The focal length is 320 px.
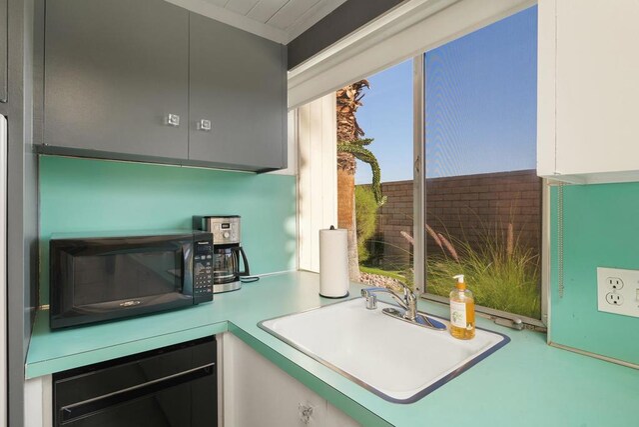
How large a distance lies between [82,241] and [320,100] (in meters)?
1.56

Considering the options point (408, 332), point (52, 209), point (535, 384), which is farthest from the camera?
point (52, 209)

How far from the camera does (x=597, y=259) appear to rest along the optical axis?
85 cm

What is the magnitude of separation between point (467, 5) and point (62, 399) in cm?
182

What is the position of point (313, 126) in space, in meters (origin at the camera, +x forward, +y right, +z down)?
(2.14, -0.04, -0.59)

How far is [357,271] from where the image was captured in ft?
6.20

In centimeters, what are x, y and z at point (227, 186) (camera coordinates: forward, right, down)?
(185, -54, -16)

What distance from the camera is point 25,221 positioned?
83cm

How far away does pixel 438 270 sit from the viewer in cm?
141

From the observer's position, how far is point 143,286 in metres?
1.23

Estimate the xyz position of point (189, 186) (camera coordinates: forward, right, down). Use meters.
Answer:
(1.71, -0.71, -0.15)

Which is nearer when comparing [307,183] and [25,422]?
[25,422]

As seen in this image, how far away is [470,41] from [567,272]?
946 mm

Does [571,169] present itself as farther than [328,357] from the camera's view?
No

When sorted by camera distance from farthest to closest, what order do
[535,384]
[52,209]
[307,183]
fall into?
[307,183] > [52,209] > [535,384]

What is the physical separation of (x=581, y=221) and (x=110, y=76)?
65.2 inches

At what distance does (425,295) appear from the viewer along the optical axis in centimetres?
142

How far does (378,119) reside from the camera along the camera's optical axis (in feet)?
5.65

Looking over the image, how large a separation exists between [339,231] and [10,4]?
123 centimetres

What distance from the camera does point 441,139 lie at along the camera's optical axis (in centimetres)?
138

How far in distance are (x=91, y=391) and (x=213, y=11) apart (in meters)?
1.84

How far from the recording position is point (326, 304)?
4.47 feet

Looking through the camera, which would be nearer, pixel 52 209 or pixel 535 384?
pixel 535 384
